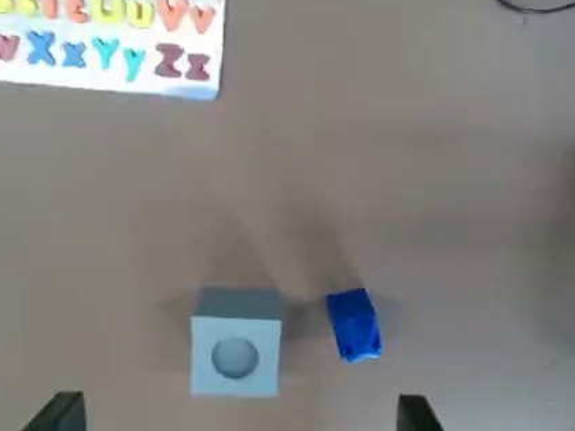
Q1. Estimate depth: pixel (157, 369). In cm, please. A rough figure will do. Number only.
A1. 63

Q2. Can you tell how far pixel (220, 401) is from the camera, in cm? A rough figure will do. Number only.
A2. 64

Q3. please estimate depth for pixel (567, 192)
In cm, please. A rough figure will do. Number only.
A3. 59

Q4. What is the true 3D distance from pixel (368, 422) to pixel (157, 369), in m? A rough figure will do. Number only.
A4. 0.27

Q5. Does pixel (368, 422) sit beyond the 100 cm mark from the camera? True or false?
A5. false

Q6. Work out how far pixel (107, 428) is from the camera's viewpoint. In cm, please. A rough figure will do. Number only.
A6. 64

